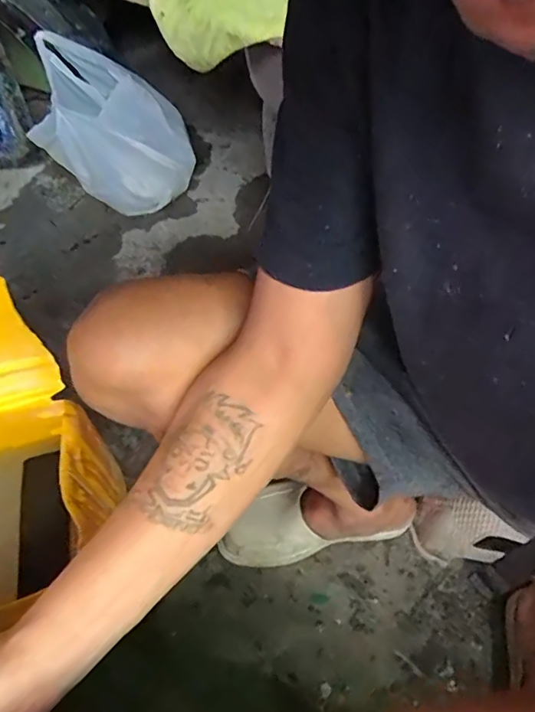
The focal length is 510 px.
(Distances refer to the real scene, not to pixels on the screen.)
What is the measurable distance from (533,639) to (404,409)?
1.134 ft

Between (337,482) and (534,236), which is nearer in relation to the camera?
(534,236)

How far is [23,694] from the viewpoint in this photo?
29.3 cm

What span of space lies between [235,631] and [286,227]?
1.778 ft

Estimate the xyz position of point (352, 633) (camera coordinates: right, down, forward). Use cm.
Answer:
(10.8, 35.2, 65.1)

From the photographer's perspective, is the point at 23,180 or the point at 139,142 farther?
the point at 23,180

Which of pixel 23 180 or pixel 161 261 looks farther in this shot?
pixel 23 180

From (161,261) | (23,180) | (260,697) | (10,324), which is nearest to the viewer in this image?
(10,324)

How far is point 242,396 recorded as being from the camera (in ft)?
1.14

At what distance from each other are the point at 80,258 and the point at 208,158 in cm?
40.8

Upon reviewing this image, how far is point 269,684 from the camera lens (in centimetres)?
62.1

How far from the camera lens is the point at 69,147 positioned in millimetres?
1082

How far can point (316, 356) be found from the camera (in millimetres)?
345

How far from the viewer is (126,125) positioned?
113.3 centimetres

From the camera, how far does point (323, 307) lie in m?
0.33

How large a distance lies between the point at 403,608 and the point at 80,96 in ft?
3.68

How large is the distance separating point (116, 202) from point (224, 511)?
3.094 ft

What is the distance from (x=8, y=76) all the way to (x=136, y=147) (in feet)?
1.11

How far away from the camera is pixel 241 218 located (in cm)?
113.9

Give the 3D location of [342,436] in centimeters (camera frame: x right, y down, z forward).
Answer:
(6.8, 7.3, 46.4)

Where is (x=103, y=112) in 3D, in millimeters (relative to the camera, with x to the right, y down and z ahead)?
(-357, -528, 1116)

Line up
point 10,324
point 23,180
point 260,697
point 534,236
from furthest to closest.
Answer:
point 23,180 > point 260,697 > point 10,324 > point 534,236

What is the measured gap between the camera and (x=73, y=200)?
47.07 inches
